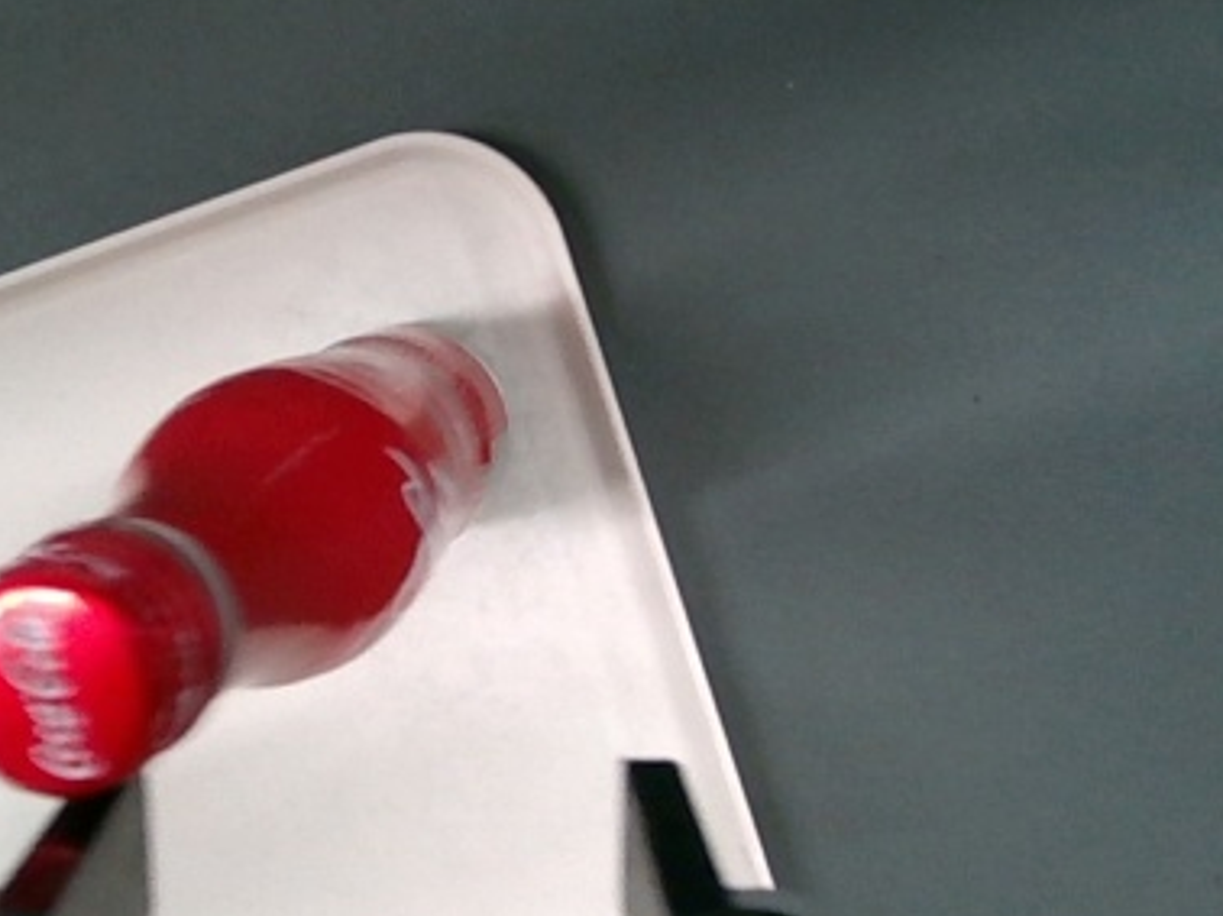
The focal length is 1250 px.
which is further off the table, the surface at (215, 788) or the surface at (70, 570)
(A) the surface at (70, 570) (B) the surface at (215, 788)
A
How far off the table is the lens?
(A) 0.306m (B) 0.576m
A
